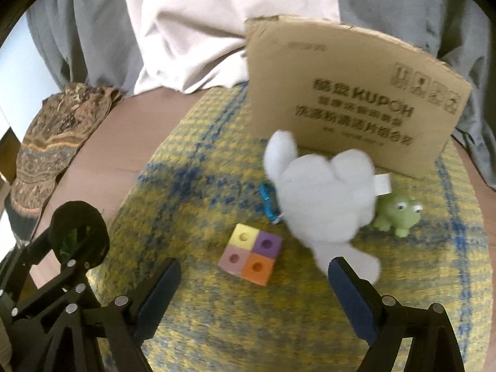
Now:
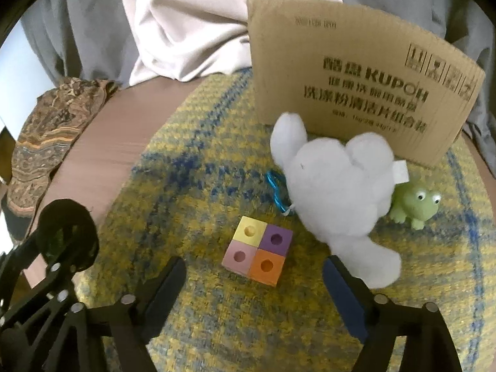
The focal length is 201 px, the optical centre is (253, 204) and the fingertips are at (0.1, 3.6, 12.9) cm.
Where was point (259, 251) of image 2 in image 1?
[252, 254]
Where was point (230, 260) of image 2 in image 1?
[226, 262]
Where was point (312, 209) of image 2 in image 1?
[298, 218]
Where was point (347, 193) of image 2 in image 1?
[330, 205]
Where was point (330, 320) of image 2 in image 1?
[315, 318]
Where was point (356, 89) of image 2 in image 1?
[344, 107]
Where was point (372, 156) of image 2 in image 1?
[354, 171]
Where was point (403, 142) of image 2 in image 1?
[390, 155]
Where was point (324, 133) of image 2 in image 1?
[316, 147]
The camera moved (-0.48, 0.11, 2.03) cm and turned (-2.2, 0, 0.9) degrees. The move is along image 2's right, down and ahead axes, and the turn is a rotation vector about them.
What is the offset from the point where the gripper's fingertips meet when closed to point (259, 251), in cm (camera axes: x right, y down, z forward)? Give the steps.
Same point in image 1: (252, 254)
Lens distortion: small
Without the rotation = (252, 254) rotated by (2.2, 0, -0.9) degrees = (253, 246)
Shift in x = 253 - 259 = -6 px, too small to triangulate
Depth by eye ≈ 13.2 cm
Right of the camera = (x - centre x) * depth / focal length = (259 - 253) * 13.2 / 201 = 0.4 cm
Down from the camera = (y - centre y) * depth / focal length = (251 - 204) * 13.2 / 201 = 3.1 cm
Offset = (right, down, depth) - fingertips = (0.4, 3.1, 13.2) - (0.1, 3.6, 12.9) = (0.3, -0.5, 0.3) cm
If I closed now, would that point be between the fingertips? yes
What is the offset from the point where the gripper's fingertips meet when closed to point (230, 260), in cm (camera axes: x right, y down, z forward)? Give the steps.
Same point in image 1: (226, 262)
Lens distortion: small
Without the rotation = (226, 262) rotated by (2.2, 0, -0.9) degrees = (227, 254)
Shift in y = 254 - 260 = -6 px, too small to triangulate
Depth by eye ≈ 13.1 cm
Right of the camera ≈ -1.6 cm
Down from the camera ≈ 3.8 cm
Offset = (right, down, depth) - fingertips = (-1.6, 3.8, 13.1) - (0.1, 3.6, 12.9) = (-1.7, 0.2, 0.2) cm
If I closed now, would that point be between the fingertips? yes
